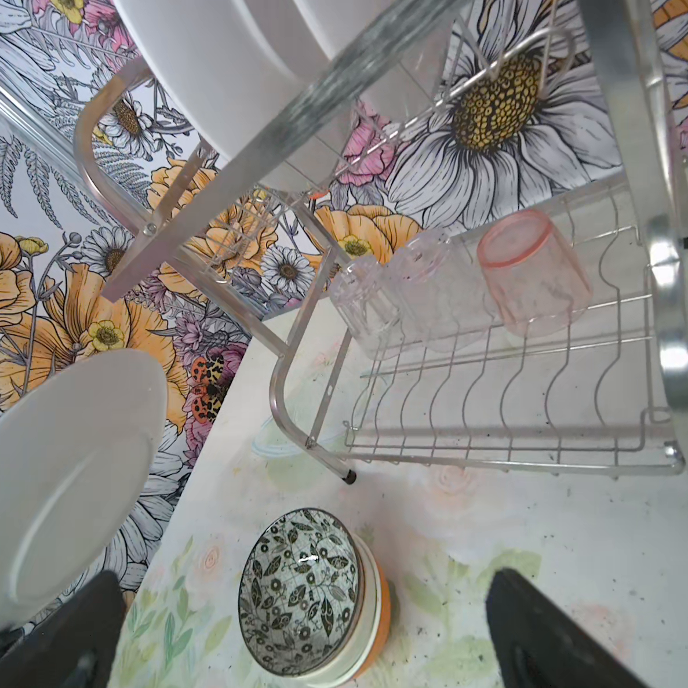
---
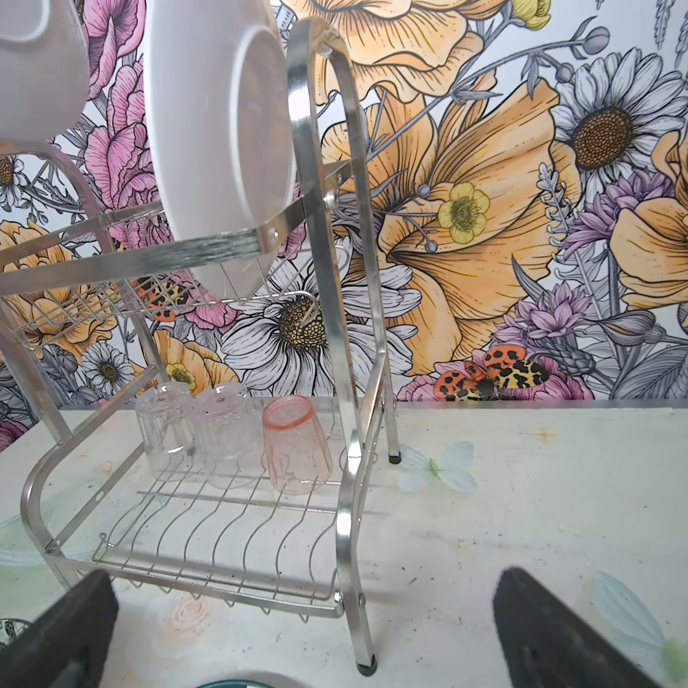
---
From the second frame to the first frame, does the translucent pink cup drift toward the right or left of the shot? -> right
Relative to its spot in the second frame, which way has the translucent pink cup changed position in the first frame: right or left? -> right
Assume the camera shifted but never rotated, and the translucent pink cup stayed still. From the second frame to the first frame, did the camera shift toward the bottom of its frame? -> yes
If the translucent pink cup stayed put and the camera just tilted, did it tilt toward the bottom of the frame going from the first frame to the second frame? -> no
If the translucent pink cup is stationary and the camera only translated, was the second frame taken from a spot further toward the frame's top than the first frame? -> yes
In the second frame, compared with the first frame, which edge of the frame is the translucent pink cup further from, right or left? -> right
